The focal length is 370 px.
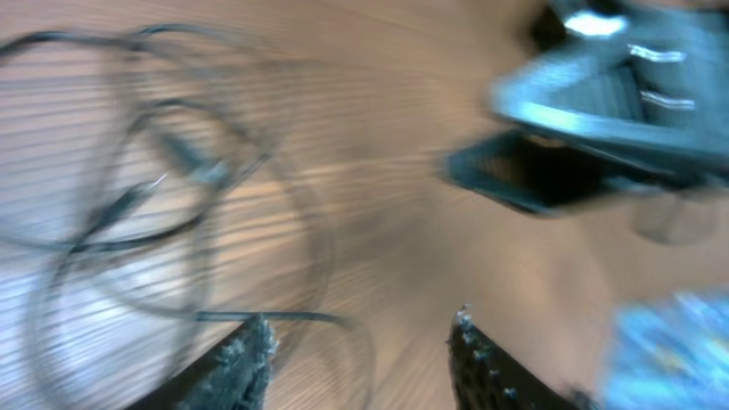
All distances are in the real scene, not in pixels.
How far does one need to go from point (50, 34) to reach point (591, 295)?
31.43 inches

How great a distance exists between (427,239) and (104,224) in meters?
0.287

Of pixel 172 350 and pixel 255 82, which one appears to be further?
pixel 255 82

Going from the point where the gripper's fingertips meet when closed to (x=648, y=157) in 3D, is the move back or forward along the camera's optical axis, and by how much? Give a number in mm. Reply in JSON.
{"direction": "forward", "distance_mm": 49}

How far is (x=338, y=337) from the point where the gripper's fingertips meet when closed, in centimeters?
19.0

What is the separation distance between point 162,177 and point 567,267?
650 mm

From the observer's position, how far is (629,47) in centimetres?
15.1

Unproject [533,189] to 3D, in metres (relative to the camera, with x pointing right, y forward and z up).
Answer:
(0.102, 0.225, 0.010)

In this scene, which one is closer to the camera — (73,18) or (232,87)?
(73,18)

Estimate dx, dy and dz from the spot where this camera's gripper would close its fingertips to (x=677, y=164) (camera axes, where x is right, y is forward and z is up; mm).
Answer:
(123, 48, 50)

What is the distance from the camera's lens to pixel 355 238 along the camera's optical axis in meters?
0.324

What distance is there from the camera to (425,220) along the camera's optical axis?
1.333ft

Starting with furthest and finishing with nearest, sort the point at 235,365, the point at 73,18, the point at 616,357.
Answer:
1. the point at 616,357
2. the point at 73,18
3. the point at 235,365

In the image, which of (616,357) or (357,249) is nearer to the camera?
(357,249)

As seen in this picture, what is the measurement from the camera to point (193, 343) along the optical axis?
0.206m

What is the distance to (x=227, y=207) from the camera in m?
0.253

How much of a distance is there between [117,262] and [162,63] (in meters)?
0.147

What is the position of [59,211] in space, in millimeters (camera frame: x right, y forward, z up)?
(-157, 188, -3)

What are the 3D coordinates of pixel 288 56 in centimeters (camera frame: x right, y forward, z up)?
(-7.4, 35.7, 14.5)

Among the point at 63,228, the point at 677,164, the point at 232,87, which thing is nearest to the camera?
the point at 677,164

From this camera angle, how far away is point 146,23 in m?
0.265

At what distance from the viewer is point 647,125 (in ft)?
0.464

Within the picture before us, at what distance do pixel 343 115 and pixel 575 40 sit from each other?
0.223 m

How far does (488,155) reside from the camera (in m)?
0.230

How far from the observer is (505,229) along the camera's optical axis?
0.531m

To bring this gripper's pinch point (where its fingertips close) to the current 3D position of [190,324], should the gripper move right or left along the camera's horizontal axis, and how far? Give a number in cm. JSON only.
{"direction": "left", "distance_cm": 9.9}

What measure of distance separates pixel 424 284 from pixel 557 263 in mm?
371
